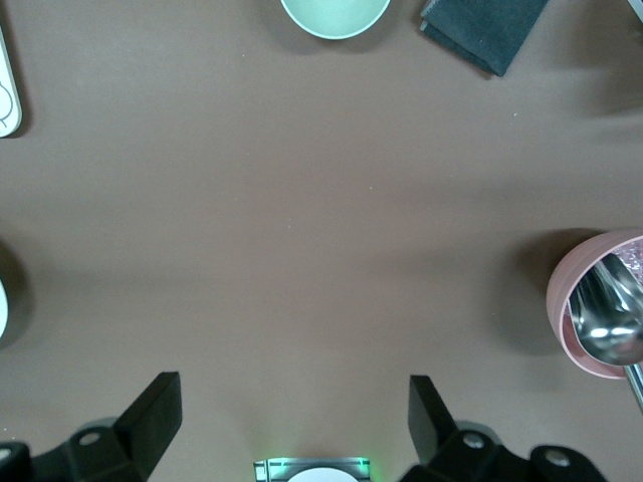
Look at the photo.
Give me the range from the camera to the point at (x=444, y=93). (Unit: centimeters) Return JSON. Answer: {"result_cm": 47}
Give me the range from the camera to the point at (x=423, y=283). (Unit: centimeters) Return JSON. Answer: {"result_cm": 55}
Give me the range from the camera to the point at (x=545, y=253). (Unit: centimeters) Return JSON. Answer: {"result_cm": 54}
Give me the range from the camera to the point at (x=381, y=114). (Unit: centimeters) Return JSON. Answer: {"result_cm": 47}
Give me the range from the camera to the point at (x=103, y=141). (Unit: centimeters) Return JSON. Answer: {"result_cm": 48}
Give me the range from the camera to the point at (x=62, y=334). (Unit: centimeters) Return JSON. Answer: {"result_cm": 57}
Guess how far the point at (x=221, y=35) is from the lens. (Unit: centimeters) Return JSON. Answer: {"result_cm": 44}
how far apart the point at (x=381, y=114) and the point at (x=62, y=334)
(Unit: centimeters) Return JSON. Answer: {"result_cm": 55}
